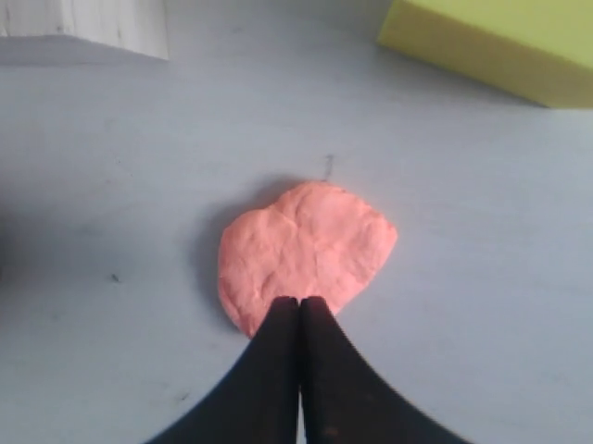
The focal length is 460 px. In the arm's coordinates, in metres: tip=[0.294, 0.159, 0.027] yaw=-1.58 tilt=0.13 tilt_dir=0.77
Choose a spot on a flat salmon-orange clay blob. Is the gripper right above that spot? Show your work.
Flat salmon-orange clay blob: pixel (311, 246)
Where the gripper would land: (307, 279)
Error right in the image ≈ 0.001 m
Error up in the image ≈ 0.011 m
Image right, in the arm's axes = (cos(yaw), sin(yaw)) = (cos(-1.58), sin(-1.58)) = (-0.009, -1.000)
Image up, in the arm's axes = (-sin(yaw), cos(yaw)) = (1.000, -0.009)
Move = error right * image right + error up * image up = 0.001 * (-0.009, -1.000) + 0.011 * (1.000, -0.009) = (0.011, -0.001) m
Goal = tip + move = (0.294, 0.159) + (0.011, -0.001) = (0.305, 0.158) m
Distance to move = sqrt(0.011^2 + (-0.001)^2) = 0.011 m
Lined up (within 0.02 m)? 0.011 < 0.02, so yes
